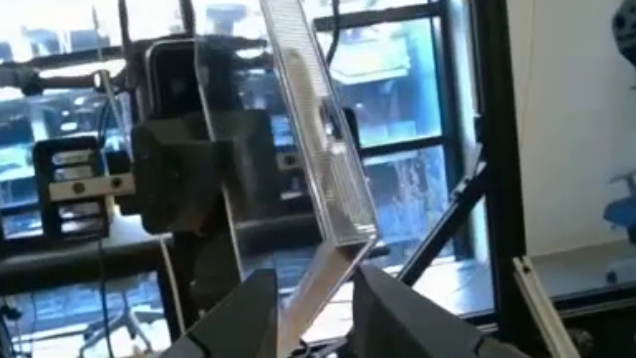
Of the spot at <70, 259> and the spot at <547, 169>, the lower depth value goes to the spot at <70, 259>.
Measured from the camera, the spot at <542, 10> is three hundred twenty-one centimetres away.
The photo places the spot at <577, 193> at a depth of three hundred forty-one centimetres.
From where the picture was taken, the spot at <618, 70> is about three hundred thirty-five centimetres away.
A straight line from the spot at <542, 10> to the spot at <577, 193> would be one hundred nine centimetres long.
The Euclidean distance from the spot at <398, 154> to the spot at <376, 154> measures fourteen centimetres.
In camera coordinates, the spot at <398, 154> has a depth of three hundred fifty-two centimetres.
